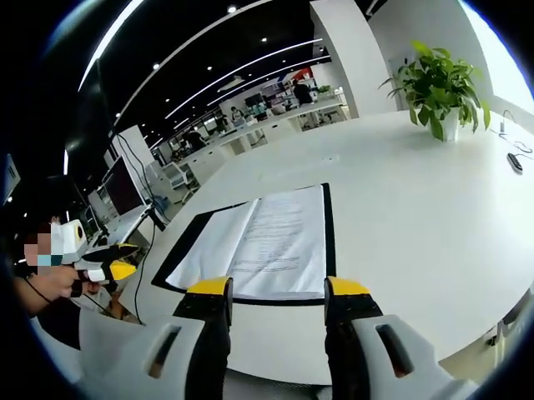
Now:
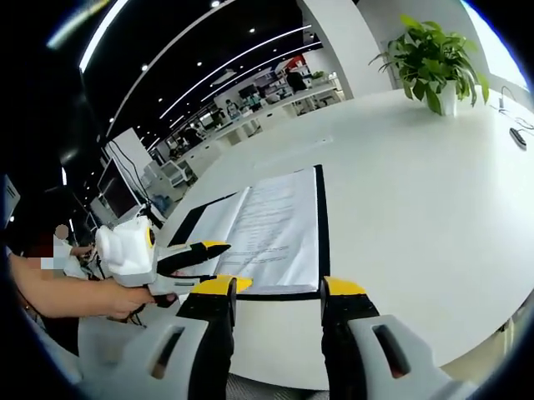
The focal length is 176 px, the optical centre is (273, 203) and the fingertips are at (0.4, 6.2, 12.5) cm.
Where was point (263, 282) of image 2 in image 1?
[275, 288]
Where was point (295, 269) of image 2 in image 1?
[305, 278]
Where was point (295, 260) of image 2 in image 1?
[306, 270]
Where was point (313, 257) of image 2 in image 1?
[322, 267]
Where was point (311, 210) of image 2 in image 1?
[319, 225]
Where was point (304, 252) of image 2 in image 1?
[313, 264]
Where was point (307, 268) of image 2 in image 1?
[317, 278]
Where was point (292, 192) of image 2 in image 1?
[301, 208]
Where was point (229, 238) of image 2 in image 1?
[239, 247]
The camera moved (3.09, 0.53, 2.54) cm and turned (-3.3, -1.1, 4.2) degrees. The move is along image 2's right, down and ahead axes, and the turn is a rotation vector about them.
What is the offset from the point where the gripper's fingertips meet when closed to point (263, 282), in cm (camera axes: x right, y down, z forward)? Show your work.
Match in image 1: (275, 288)
Lens distortion: too large to triangulate
Depth by eye ≈ 22.5 cm
Right of the camera ≈ -1.5 cm
Down from the camera ≈ 10.8 cm
Offset = (right, down, depth) - fingertips = (-1.5, 10.8, 22.5) - (0.4, 6.2, 12.5) = (-1.9, 4.6, 10.0) cm
Between the fingers? no
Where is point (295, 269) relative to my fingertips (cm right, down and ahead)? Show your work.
Match in image 1: (305, 278)
Lens distortion: too large to triangulate
Depth by eye ≈ 21.8 cm
Right of the camera ≈ 2.8 cm
Down from the camera ≈ 8.6 cm
Offset = (right, down, depth) - fingertips = (2.8, 8.6, 21.8) - (0.4, 6.2, 12.5) = (2.4, 2.4, 9.3) cm
Between the fingers? no
